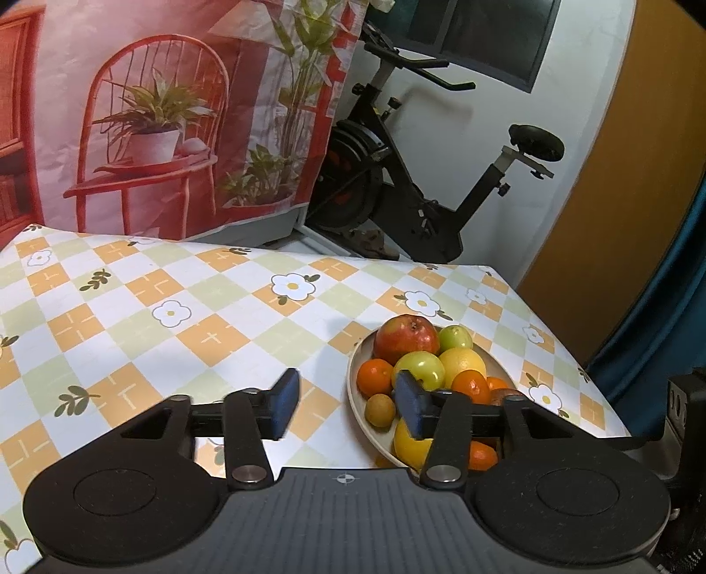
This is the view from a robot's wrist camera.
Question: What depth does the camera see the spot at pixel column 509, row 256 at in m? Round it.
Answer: Approx. 1.4 m

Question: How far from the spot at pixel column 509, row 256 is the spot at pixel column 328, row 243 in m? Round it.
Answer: Approx. 0.8 m

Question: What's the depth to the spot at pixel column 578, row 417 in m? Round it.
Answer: Approx. 0.3 m

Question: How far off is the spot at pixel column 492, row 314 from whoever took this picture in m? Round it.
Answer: Approx. 0.5 m

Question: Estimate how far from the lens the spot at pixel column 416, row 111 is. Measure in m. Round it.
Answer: Approx. 1.3 m

